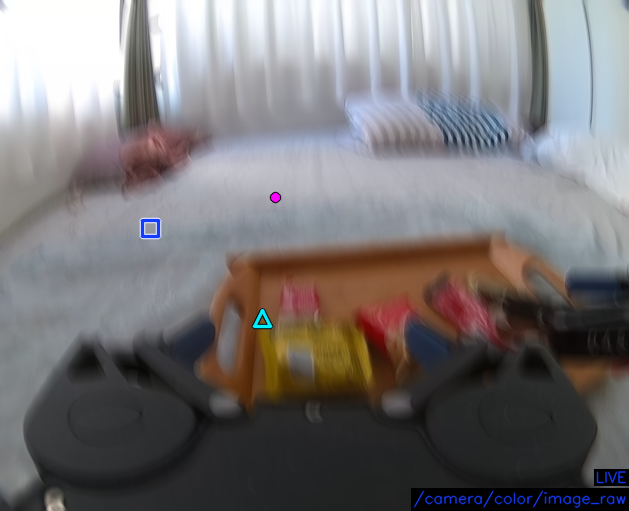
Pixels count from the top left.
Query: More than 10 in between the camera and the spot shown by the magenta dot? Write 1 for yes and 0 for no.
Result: 1
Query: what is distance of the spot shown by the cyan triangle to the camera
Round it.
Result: 11 in
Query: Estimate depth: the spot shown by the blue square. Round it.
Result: 17 in
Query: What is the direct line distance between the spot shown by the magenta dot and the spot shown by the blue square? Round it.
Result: 10 in
